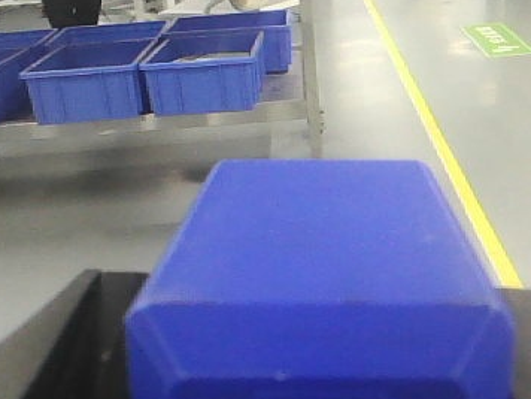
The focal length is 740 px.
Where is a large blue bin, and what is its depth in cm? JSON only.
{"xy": [281, 56], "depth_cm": 248.9}
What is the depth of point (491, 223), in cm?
217.8
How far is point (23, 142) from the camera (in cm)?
302.2
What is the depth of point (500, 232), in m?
2.13
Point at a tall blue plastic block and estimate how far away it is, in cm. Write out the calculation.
Location: (321, 336)
Endpoints: (129, 362), (510, 362)
Size in the image = 510 − 129 = 381 px
Real size ≈ 4.0 cm
Distance = focal length × real size ÷ size in the image = 740 × 4.0 ÷ 381 = 7.8 cm
